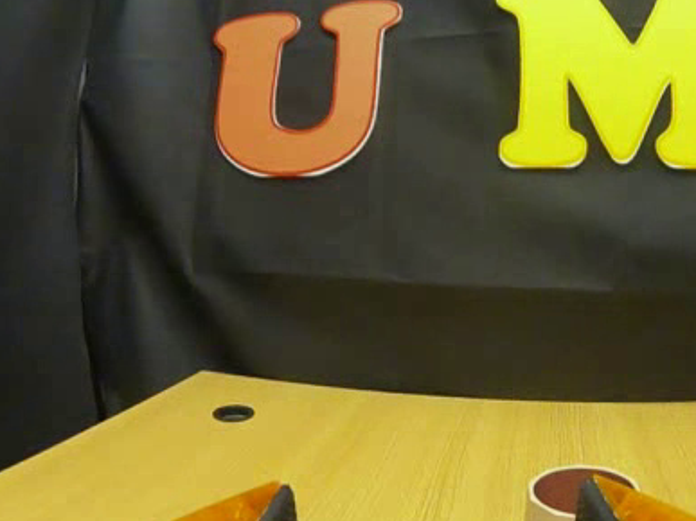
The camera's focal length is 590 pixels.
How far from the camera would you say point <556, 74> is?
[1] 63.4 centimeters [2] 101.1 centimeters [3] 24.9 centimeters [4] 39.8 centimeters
1
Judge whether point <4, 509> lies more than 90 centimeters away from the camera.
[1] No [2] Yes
1
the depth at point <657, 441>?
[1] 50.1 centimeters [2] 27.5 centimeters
1
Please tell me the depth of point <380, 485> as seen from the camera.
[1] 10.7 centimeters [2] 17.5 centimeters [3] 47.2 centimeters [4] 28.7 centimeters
3
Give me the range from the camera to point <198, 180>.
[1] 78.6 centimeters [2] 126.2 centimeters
1
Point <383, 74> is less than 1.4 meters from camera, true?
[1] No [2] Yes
2
